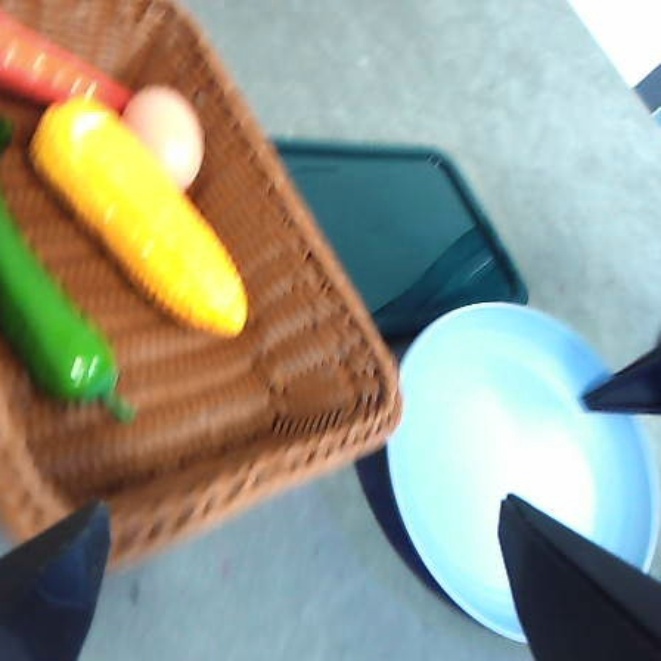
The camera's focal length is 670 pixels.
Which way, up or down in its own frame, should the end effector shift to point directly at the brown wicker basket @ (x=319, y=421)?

down

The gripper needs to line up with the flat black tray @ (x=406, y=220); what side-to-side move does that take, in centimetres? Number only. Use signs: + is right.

7.7

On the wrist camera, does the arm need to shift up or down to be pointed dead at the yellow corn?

up

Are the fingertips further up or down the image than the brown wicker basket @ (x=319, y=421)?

down

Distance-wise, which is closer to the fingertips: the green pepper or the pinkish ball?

green pepper

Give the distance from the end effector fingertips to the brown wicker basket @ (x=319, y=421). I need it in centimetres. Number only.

21.7

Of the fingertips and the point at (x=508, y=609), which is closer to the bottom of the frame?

the point at (x=508, y=609)

